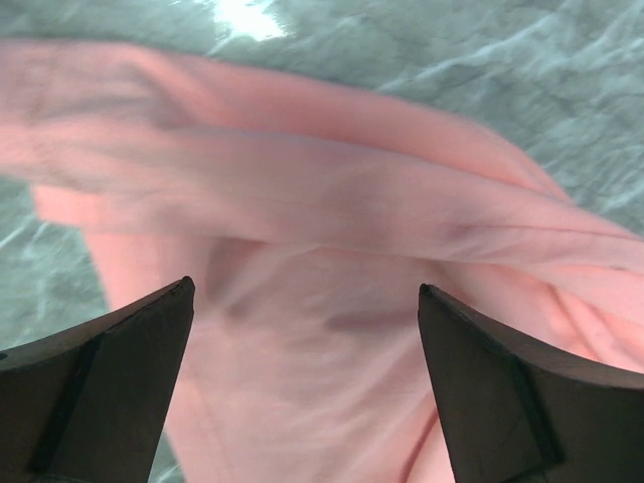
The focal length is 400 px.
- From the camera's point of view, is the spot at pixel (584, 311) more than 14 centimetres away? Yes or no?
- Yes
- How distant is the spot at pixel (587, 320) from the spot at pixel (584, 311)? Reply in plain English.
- The distance is about 0.6 centimetres.
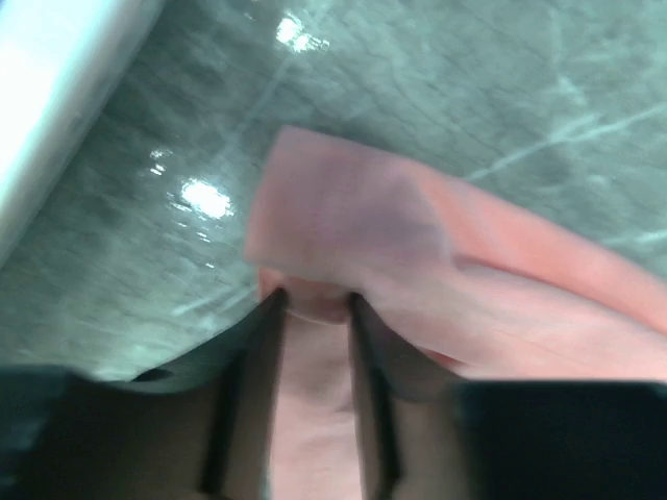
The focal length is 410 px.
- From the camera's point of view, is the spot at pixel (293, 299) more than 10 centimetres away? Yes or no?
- Yes
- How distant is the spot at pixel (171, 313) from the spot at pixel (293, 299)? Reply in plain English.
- The distance is about 4.7 centimetres.
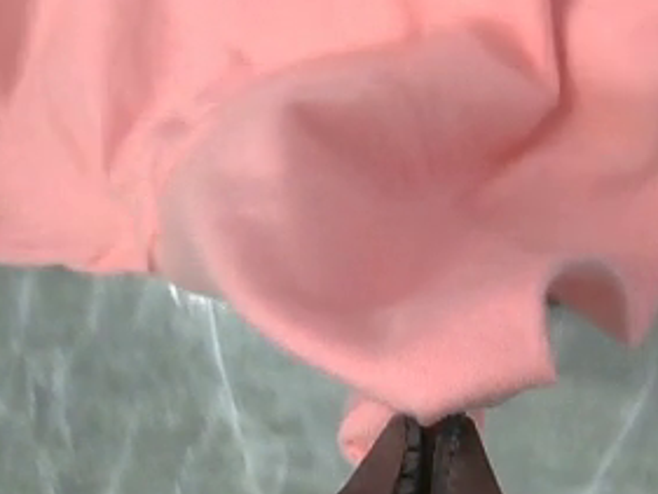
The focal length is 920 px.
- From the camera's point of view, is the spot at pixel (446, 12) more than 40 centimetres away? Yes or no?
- No
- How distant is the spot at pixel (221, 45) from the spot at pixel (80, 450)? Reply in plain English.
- The distance is about 16.1 centimetres.
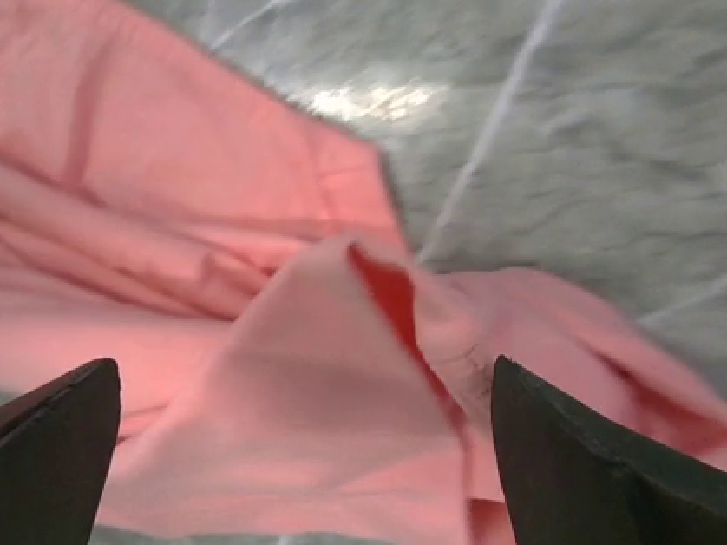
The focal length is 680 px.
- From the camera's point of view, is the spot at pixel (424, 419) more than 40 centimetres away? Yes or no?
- No
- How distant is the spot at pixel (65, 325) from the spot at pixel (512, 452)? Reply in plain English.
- The distance is about 14.9 centimetres.
